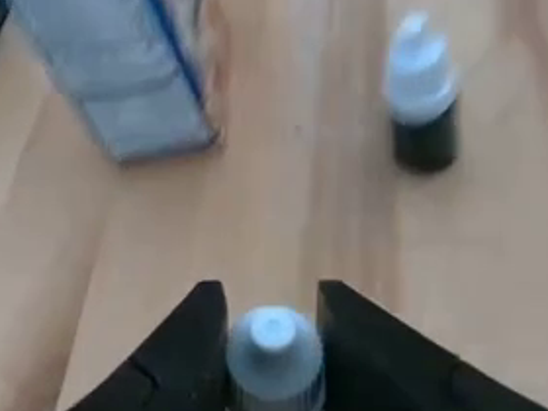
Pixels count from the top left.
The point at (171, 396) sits 6.5 cm from the camera.
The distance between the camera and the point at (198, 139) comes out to 21.2 cm.
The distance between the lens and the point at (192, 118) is 20.3 cm.
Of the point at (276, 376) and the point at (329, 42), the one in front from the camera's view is the point at (276, 376).
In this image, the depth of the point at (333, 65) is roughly 22.8 cm.
